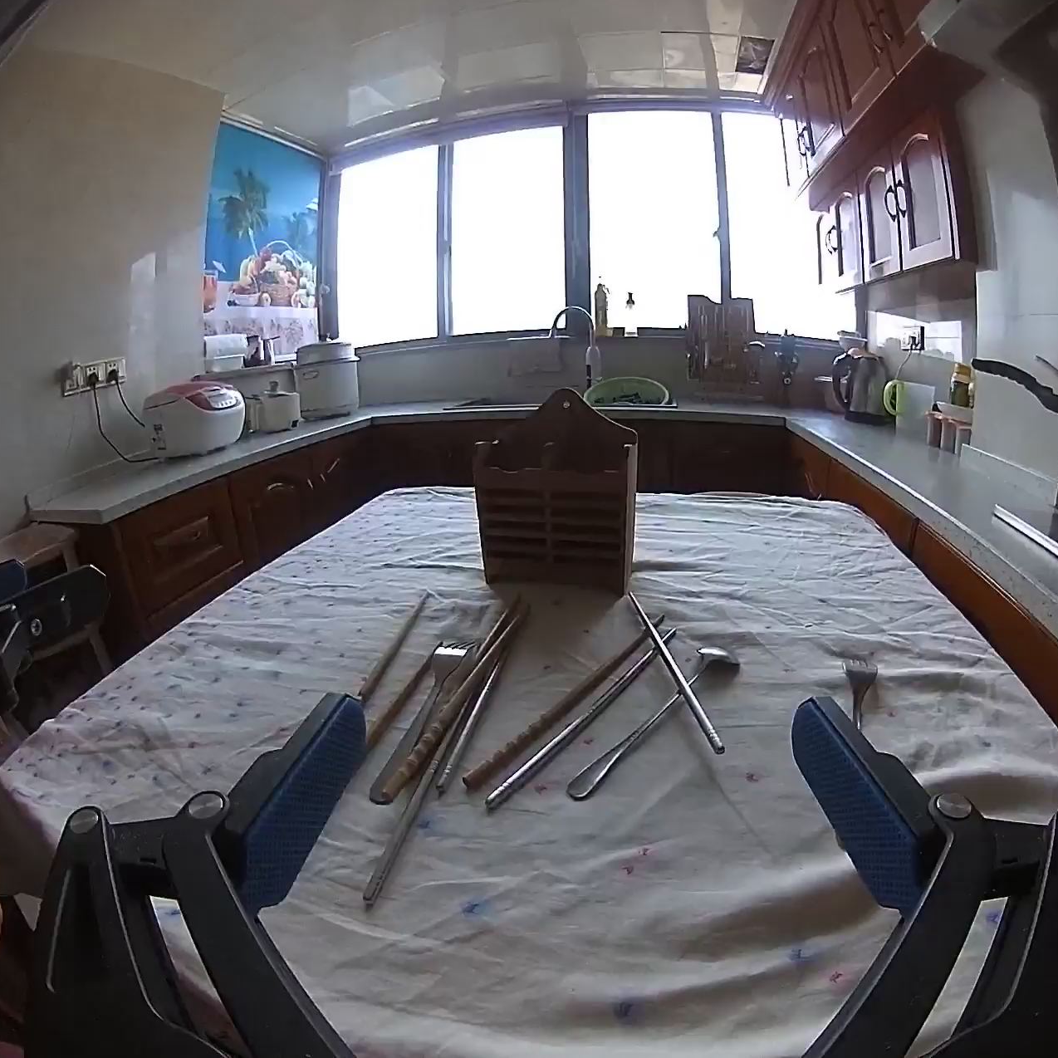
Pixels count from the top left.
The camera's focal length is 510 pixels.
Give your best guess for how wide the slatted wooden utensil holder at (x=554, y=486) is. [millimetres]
The slatted wooden utensil holder at (x=554, y=486): about 151 millimetres.
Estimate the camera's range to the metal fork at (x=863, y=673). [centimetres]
It's roughly 31.8 centimetres from the lens.
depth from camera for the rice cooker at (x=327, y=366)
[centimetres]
170.3 centimetres from the camera.
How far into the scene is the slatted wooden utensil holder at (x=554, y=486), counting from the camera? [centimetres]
It's about 46.0 centimetres away.
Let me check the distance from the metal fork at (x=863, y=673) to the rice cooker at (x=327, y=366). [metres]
Estimated: 1.969 metres.
